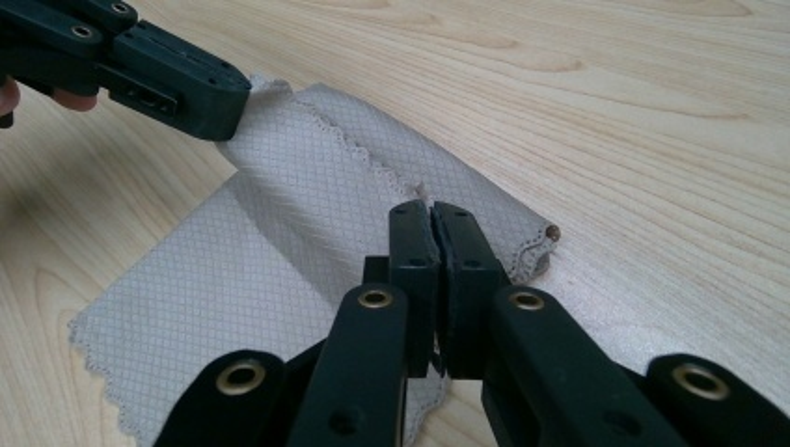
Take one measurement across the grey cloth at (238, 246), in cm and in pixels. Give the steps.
Physical size ≈ 16.5 cm
Endpoints: (74, 318), (450, 154)
Size in the image = √((450 - 74)² + (318 - 154)²) = 410 px
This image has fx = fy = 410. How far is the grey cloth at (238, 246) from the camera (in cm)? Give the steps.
Distance = focal length × physical size / size in the image = 410 × 16.5 / 410 = 16.5 cm
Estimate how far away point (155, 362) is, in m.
0.148
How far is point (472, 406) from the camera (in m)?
0.120
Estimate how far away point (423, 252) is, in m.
0.081
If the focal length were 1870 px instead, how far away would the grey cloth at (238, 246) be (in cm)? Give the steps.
Distance = focal length × physical size / size in the image = 1870 × 16.5 / 410 = 75.3 cm
